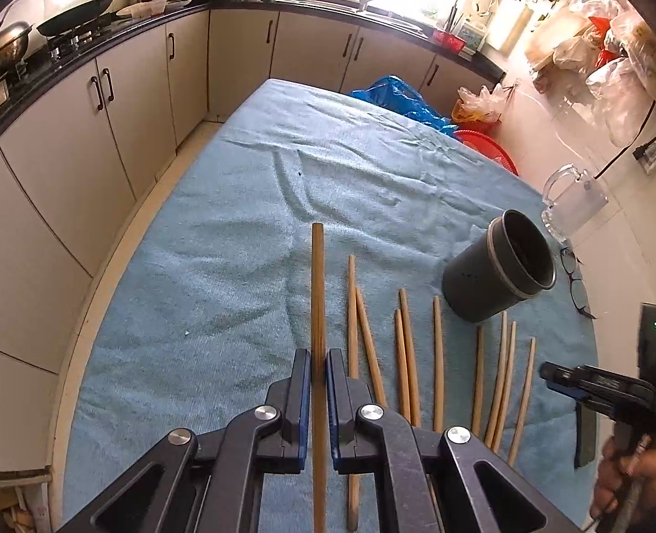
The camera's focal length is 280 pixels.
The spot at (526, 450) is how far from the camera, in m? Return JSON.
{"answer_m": 0.202}
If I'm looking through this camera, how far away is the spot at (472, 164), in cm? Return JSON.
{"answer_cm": 44.2}
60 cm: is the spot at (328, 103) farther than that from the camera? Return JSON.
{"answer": false}
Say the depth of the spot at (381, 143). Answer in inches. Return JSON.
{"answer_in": 15.1}
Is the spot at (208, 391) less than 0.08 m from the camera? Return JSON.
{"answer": false}
